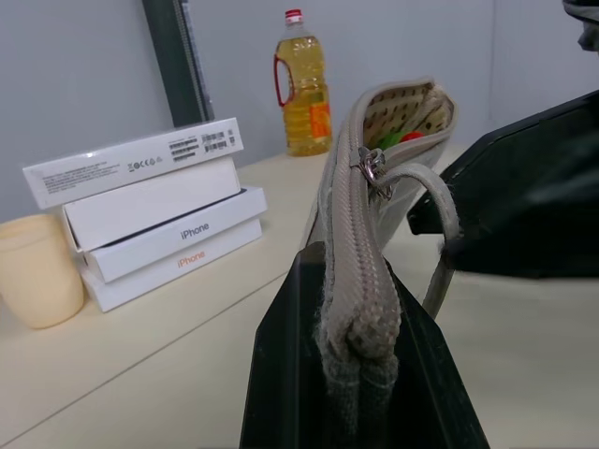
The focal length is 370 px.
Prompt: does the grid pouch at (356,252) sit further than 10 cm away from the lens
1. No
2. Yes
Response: 1

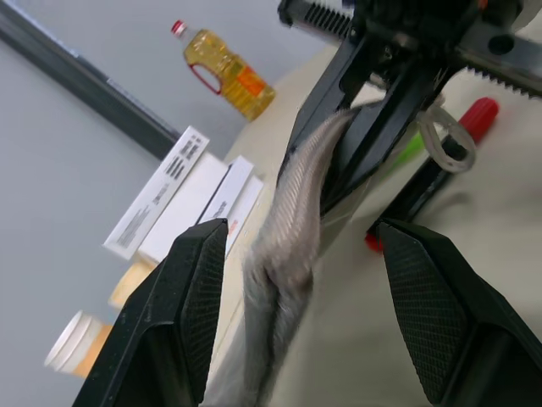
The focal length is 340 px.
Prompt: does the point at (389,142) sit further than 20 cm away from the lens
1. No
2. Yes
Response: 1

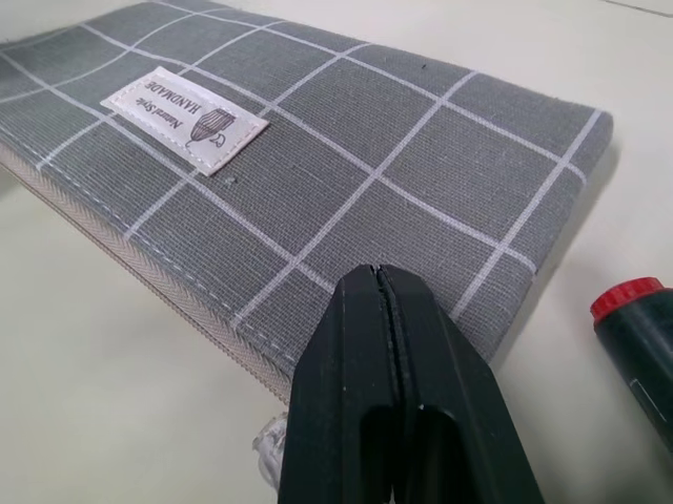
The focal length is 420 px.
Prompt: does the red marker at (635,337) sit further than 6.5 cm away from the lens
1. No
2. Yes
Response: 2

